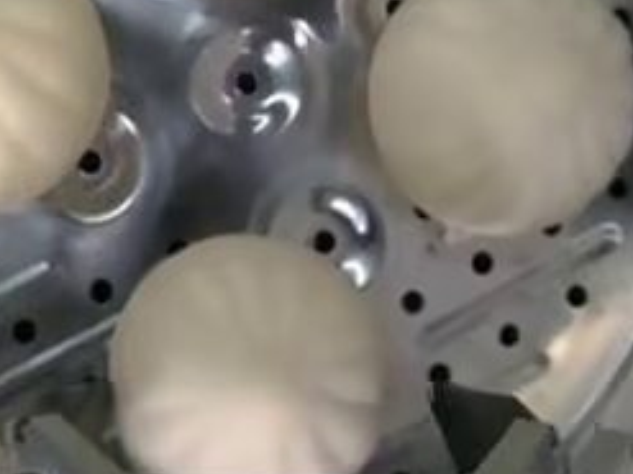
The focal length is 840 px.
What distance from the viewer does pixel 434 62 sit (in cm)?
22.2

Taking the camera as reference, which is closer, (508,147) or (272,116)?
(508,147)

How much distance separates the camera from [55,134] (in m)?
0.20

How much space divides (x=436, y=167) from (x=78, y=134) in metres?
0.10

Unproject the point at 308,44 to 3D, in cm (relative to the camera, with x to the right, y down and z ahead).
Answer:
(-0.3, -5.7, 24.9)

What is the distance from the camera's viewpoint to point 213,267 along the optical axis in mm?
236

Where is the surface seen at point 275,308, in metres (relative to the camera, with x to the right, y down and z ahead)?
(-0.012, 0.020, 0.233)

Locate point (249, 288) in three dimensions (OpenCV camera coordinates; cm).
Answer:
(-1.9, 1.4, 23.4)

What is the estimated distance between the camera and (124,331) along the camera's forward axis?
0.781 ft

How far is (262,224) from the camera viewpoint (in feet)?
0.81

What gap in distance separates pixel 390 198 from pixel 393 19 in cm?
5.2

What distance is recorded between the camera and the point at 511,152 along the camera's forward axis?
0.22m

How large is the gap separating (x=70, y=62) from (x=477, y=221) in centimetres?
11.6

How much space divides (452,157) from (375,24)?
0.05 m

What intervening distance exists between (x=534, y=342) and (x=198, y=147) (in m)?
0.12

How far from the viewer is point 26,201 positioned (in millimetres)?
215

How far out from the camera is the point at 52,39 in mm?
197

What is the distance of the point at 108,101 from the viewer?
0.789 ft

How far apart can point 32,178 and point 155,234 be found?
4.7cm
